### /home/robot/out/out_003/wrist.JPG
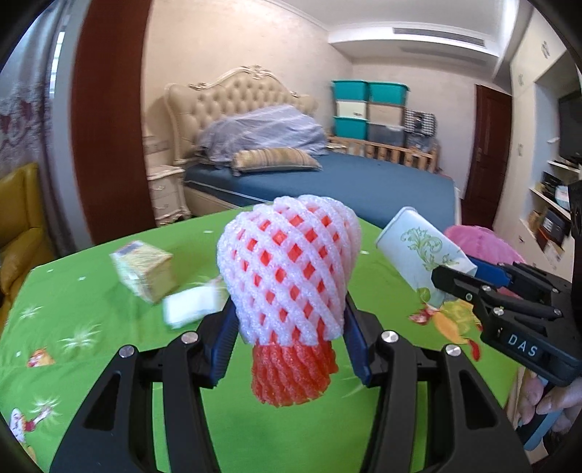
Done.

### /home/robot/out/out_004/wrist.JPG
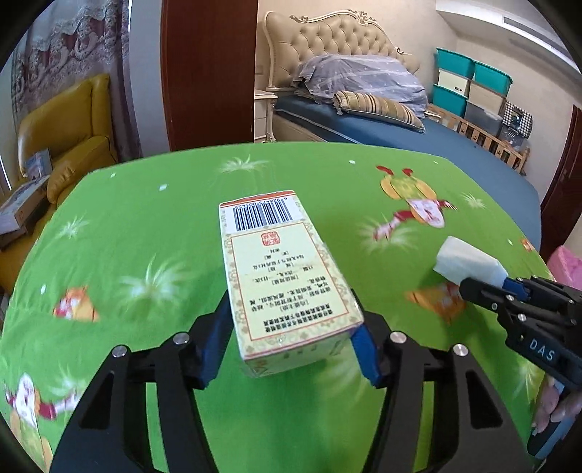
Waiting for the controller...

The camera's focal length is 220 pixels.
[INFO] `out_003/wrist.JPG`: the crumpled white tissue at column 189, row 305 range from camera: 21.4 cm
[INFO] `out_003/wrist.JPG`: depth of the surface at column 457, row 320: 21.3 cm
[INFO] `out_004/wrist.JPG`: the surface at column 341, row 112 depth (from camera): 110.2 cm
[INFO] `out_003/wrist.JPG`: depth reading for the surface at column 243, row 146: 157.5 cm
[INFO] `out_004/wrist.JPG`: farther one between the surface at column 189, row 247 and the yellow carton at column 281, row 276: the surface at column 189, row 247
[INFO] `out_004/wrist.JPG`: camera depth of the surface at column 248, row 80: 52.6 cm
